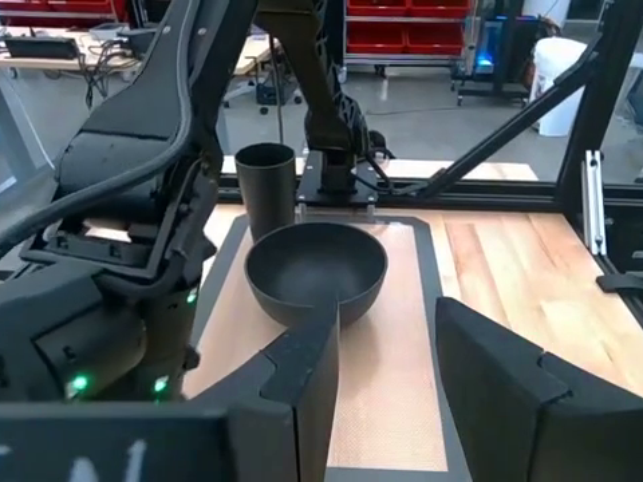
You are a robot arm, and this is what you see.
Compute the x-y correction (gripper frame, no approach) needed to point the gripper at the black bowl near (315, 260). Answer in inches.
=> Left 2.1 inches, down 5.5 inches.
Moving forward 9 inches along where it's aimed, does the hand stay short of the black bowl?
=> Yes.
